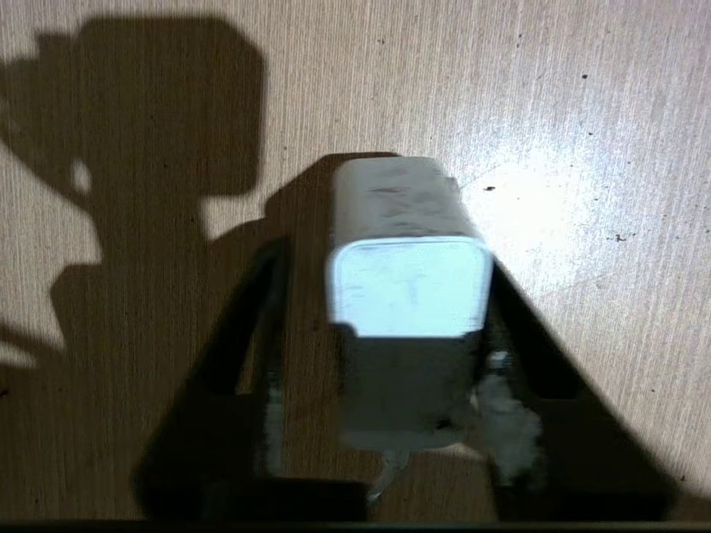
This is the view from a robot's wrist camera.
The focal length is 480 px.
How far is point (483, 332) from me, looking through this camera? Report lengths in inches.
around 3.9 in
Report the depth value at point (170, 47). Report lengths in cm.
around 13.1 cm
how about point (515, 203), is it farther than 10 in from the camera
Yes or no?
no
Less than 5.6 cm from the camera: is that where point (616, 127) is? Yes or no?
no
